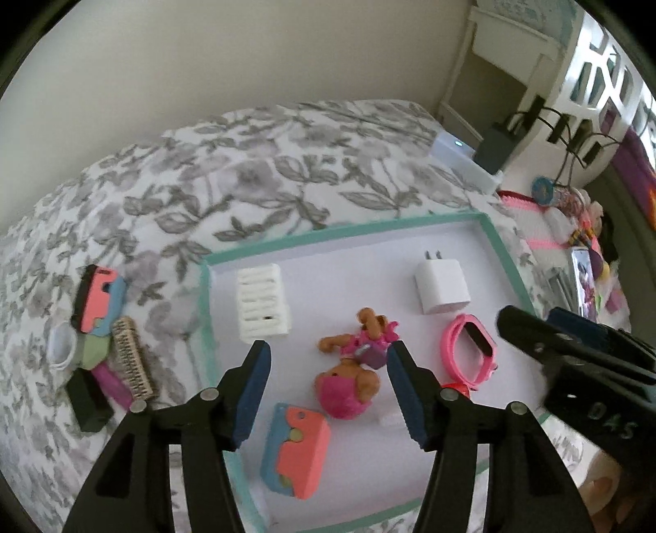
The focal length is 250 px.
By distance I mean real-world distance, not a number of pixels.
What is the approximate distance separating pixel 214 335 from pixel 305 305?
8.2cm

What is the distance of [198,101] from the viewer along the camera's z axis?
1.068 ft

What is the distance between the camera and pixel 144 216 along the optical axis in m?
0.24

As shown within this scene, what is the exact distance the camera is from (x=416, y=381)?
82mm

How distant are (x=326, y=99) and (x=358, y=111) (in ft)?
0.30

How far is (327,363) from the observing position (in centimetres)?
19.0

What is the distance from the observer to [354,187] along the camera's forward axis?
0.28 m

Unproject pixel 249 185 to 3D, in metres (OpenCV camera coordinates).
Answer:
(-0.088, -0.110, 0.264)

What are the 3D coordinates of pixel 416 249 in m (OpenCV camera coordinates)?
(0.091, -0.033, 0.242)

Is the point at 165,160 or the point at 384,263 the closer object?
the point at 384,263

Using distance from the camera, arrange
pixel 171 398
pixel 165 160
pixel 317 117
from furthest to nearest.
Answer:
pixel 317 117, pixel 165 160, pixel 171 398

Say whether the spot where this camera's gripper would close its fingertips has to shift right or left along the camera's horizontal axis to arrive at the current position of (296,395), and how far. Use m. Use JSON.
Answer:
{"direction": "left", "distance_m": 0.023}

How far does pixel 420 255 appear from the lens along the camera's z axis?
0.786 ft

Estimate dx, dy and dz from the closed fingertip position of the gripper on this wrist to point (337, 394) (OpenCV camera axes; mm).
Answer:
(7, 36, 17)

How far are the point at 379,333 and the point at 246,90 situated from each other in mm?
457

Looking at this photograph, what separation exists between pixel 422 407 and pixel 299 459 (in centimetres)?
11.7

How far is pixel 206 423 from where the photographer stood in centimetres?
6.0

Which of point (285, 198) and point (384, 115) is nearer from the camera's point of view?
point (285, 198)

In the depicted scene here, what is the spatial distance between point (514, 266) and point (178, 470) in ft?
1.23

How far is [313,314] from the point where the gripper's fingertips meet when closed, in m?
0.08

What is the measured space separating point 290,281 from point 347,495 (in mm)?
189

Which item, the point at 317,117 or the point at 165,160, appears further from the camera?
the point at 317,117

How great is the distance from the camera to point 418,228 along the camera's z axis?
0.24 metres

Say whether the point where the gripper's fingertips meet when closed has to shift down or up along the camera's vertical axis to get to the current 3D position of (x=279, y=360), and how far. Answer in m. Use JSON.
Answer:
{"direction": "down", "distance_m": 0.027}

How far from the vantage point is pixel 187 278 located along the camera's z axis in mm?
214

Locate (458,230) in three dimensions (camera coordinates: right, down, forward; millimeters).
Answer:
(149, -58, 255)

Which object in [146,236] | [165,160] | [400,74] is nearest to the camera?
[146,236]
